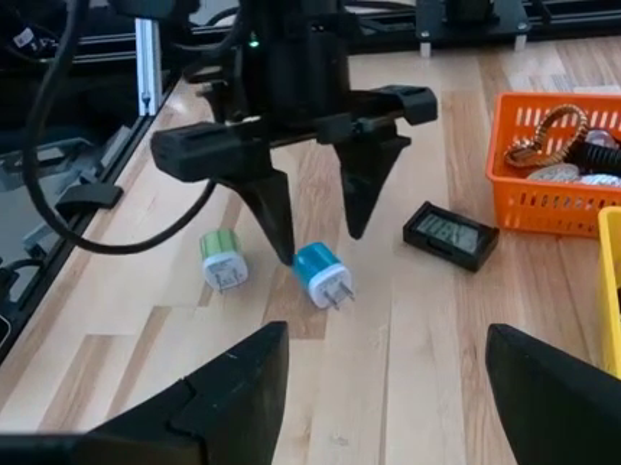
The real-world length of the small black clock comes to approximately 0.064 m.
